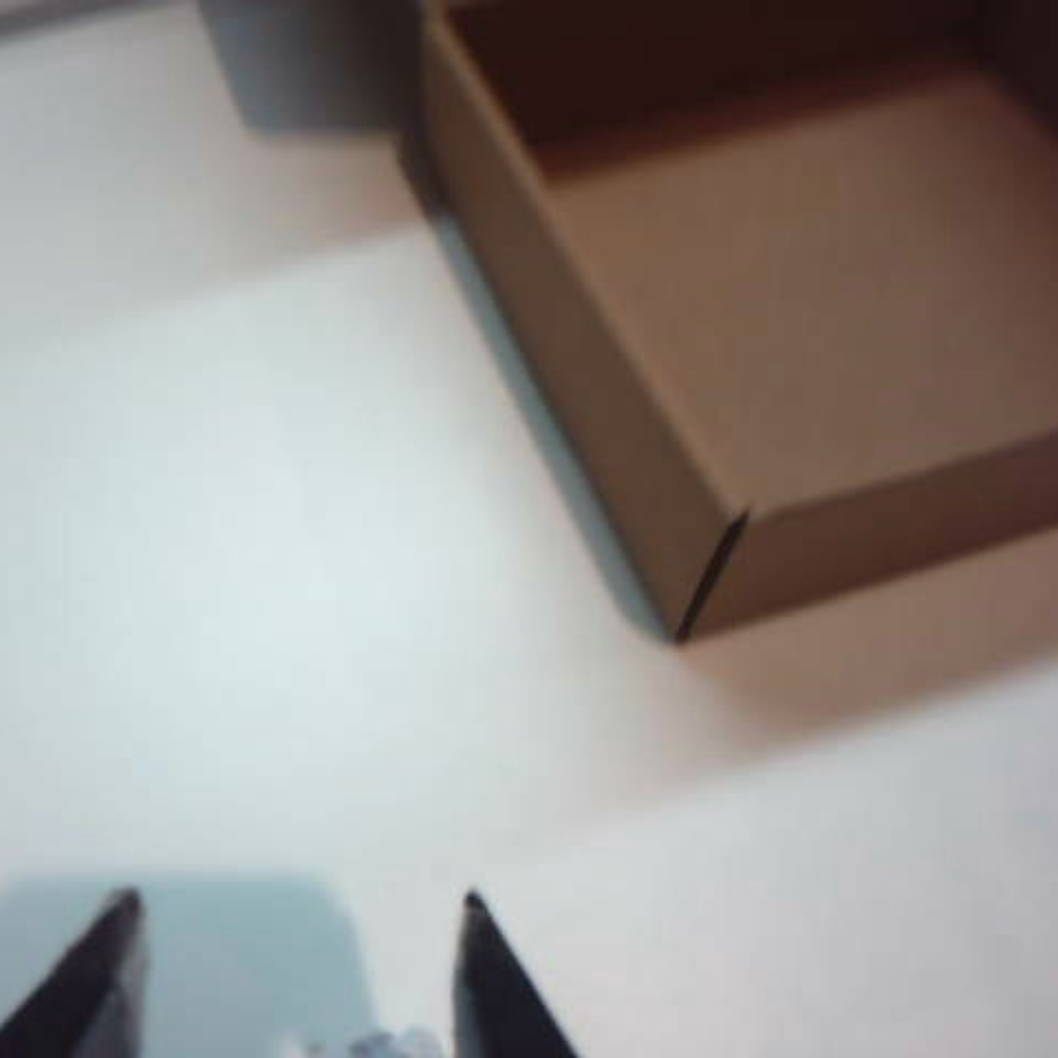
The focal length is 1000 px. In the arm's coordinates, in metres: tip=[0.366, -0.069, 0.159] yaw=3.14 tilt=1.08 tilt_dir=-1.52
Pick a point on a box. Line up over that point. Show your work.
Box: at (779, 230)
Where the gripper would land: below the picture
Gap right in the picture: about 0.115 m
Gap up in the picture: about 0.232 m
Picture right, in the arm's axes = (cos(yaw), sin(yaw)) = (cos(3.14), sin(3.14)) = (-1.000, 0.002)
Picture up, in the arm's axes = (-sin(yaw), cos(yaw)) = (-0.002, -1.000)
Move = gap right * picture right + gap up * picture up = 0.115 * (-1.000, 0.002) + 0.232 * (-0.002, -1.000) = (-0.115, -0.232) m
Goal = tip + move = (0.366, -0.069) + (-0.115, -0.232) = (0.251, -0.301) m
Distance to move = sqrt((-0.115)^2 + (-0.232)^2) = 0.259 m
Already lined up (within 0.02 m)? 0.259 >= 0.02, so no
